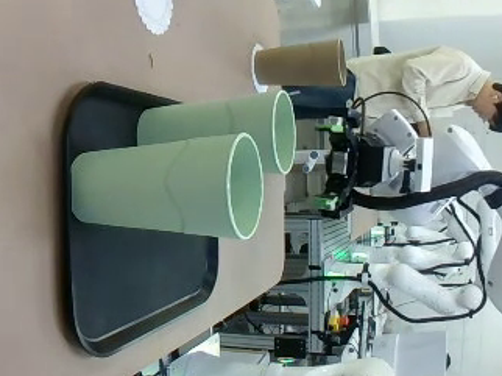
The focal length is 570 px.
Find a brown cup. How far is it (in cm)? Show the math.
Position in the image: (301, 61)
Endpoints: (253, 63), (345, 63)
Apparent size = 345 − 253 = 92 px
True size ≈ 16.6 cm
Depth = focal length × true size ÷ apparent size = 570 × 16.6 ÷ 92 = 102.8 cm
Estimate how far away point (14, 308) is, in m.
0.431
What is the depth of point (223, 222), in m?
0.435
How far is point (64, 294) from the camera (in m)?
0.498
